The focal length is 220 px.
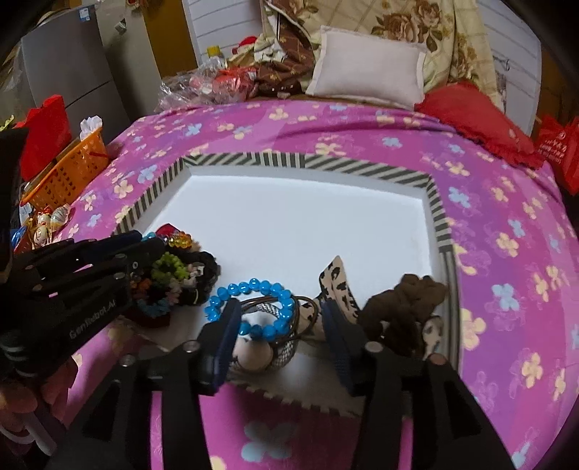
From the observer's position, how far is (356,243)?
19.2cm

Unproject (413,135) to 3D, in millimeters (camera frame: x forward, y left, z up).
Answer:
(326, -256, 215)

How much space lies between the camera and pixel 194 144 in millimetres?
396

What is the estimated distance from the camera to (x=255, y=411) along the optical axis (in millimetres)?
119

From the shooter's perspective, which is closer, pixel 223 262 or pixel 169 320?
pixel 169 320

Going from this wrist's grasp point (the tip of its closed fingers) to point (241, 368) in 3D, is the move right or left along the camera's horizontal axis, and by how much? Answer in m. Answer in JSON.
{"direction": "left", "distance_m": 0.026}

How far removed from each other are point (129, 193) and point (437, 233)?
0.447 m

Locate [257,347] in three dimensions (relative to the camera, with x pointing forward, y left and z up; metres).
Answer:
(0.131, 0.014, -0.065)

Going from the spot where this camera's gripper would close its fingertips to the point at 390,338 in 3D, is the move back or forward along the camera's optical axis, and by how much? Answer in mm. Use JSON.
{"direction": "back", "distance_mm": 22}

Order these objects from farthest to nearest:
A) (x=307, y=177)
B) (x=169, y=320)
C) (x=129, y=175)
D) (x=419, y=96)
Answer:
(x=419, y=96) → (x=129, y=175) → (x=307, y=177) → (x=169, y=320)

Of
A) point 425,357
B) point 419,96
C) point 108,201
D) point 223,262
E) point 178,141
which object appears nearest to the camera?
point 425,357

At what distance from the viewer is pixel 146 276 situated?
16.6 cm

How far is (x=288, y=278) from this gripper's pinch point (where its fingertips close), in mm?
52

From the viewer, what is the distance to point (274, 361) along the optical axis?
131 millimetres

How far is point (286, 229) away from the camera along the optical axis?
21.3 centimetres

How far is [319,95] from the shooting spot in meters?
0.616

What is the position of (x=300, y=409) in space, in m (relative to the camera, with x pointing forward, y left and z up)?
(0.117, -0.014, -0.107)

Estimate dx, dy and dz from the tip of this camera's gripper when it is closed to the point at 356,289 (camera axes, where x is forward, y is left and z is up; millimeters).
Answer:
(36, -60, 3)

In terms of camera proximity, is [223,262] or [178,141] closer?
[223,262]

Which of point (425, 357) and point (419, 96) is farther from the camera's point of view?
point (419, 96)

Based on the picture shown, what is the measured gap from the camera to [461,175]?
243mm

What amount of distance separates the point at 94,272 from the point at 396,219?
0.822 ft

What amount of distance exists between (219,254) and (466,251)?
9.93 inches

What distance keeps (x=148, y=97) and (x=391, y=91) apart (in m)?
1.554

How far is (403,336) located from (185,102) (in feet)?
3.033

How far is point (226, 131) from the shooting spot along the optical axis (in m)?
0.412

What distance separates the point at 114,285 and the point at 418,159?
1.257ft
